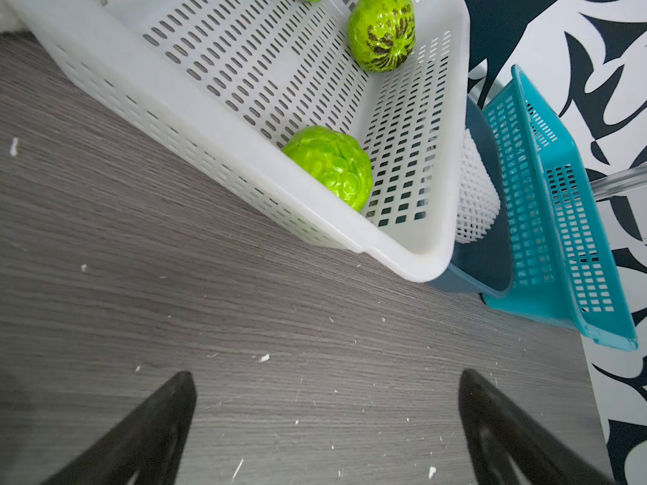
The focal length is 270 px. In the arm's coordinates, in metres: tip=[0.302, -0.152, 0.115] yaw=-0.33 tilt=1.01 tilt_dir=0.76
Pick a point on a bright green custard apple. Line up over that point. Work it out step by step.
Bright green custard apple: at (326, 152)
Spot straight below the gripper: (228, 370)
Offset right in the picture: about 0.025 m
Offset up in the picture: about 0.122 m
Picture right, in the arm's axes = (cos(yaw), sin(yaw)) = (cos(-0.33), sin(-0.33)) = (0.946, -0.324)
Picture up, in the arm's axes = (-sin(yaw), cos(yaw)) = (0.324, 0.946)
Move = offset right * picture right + offset up * picture up = 0.025 * (0.946, -0.324) + 0.122 * (0.324, 0.946) = (0.063, 0.107) m
Goal = tip + move = (0.302, -0.152) + (0.063, 0.107) = (0.365, -0.045) m
Distance to move = sqrt(0.063^2 + 0.107^2) = 0.124 m
Lined up already (within 0.02 m)? 0.124 >= 0.02, so no
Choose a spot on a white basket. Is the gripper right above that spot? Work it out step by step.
White basket: at (218, 74)
Spot straight below the gripper: (228, 370)
Offset right in the picture: about -0.036 m
Offset up in the picture: about 0.203 m
Picture right, in the arm's axes = (cos(yaw), sin(yaw)) = (cos(-0.33), sin(-0.33)) = (0.946, -0.324)
Picture up, in the arm's axes = (-sin(yaw), cos(yaw)) = (0.324, 0.946)
Move = offset right * picture right + offset up * picture up = -0.036 * (0.946, -0.324) + 0.203 * (0.324, 0.946) = (0.032, 0.204) m
Goal = tip + move = (0.302, -0.152) + (0.032, 0.204) = (0.334, 0.052) m
Distance to move = sqrt(0.032^2 + 0.204^2) = 0.206 m
Lined up (within 0.02 m)? 0.206 >= 0.02, so no
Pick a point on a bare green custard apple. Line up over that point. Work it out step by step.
Bare green custard apple: at (380, 29)
Spot straight below the gripper: (228, 370)
Offset right in the picture: about 0.096 m
Offset up in the picture: about 0.296 m
Picture right, in the arm's axes = (cos(yaw), sin(yaw)) = (cos(-0.33), sin(-0.33)) = (0.946, -0.324)
Picture up, in the arm's axes = (-sin(yaw), cos(yaw)) = (0.324, 0.946)
Move = offset right * picture right + offset up * picture up = 0.096 * (0.946, -0.324) + 0.296 * (0.324, 0.946) = (0.187, 0.249) m
Goal = tip + move = (0.302, -0.152) + (0.187, 0.249) = (0.489, 0.097) m
Distance to move = sqrt(0.187^2 + 0.249^2) = 0.311 m
Lined up already (within 0.02 m)? 0.311 >= 0.02, so no
